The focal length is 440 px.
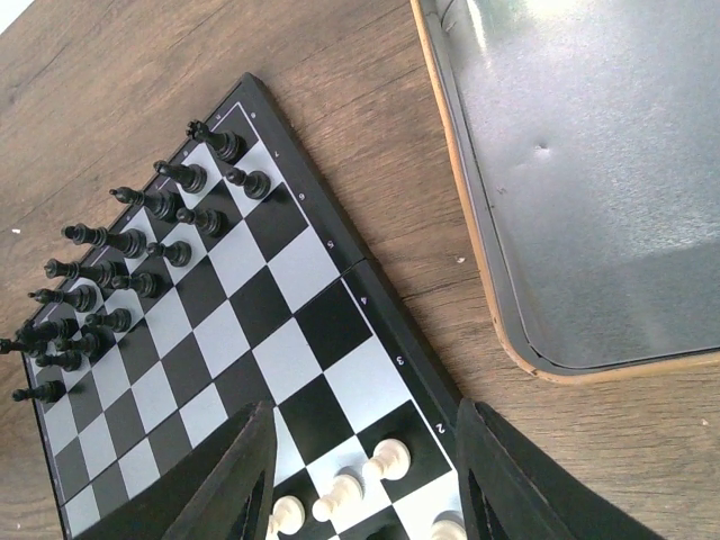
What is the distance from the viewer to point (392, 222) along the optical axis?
21.6 cm

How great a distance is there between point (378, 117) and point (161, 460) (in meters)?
0.23

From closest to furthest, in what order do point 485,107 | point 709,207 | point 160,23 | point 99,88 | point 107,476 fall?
1. point 709,207
2. point 485,107
3. point 107,476
4. point 160,23
5. point 99,88

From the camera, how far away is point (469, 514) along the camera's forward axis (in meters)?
0.09

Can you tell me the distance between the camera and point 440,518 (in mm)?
173

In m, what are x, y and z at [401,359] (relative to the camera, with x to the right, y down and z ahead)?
(0.019, 0.038, 0.188)

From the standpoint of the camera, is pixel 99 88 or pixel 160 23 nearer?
pixel 160 23

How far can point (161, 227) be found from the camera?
0.27 m

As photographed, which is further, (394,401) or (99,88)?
(99,88)

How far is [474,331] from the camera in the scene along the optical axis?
0.19m

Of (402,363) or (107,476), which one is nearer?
(402,363)

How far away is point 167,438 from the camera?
0.25m

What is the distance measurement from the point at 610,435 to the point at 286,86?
0.24 m

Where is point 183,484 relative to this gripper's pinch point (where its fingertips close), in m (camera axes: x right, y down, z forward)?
(-0.026, -0.004, -0.034)

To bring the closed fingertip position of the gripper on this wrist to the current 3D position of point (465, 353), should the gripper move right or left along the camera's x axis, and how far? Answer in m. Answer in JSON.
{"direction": "right", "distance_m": 0.045}

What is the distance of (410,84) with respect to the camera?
221mm

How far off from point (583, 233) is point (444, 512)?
0.12 metres

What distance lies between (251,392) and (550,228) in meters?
0.16

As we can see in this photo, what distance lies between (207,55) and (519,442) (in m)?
0.32

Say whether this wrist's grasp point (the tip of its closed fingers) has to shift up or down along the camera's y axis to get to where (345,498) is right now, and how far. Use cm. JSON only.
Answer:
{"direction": "down", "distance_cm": 6.1}

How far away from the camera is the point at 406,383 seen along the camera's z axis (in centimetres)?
18.6

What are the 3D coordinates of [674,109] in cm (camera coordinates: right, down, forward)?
(11.9, -6.0, 16.3)

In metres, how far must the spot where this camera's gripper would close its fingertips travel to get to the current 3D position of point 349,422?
0.11

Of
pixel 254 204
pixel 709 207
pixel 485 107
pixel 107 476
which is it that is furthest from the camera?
pixel 107 476

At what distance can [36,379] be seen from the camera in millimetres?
322

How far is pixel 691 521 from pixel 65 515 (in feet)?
1.13

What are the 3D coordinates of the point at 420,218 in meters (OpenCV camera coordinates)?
(0.030, -0.024, 0.210)
